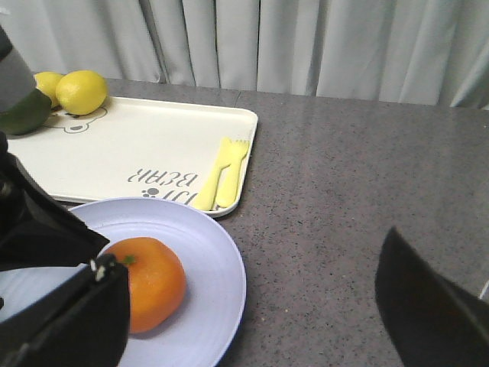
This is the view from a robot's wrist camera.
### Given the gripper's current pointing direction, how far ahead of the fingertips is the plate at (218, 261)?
20.3 cm

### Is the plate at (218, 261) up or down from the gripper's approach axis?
Down

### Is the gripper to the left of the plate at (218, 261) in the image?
No

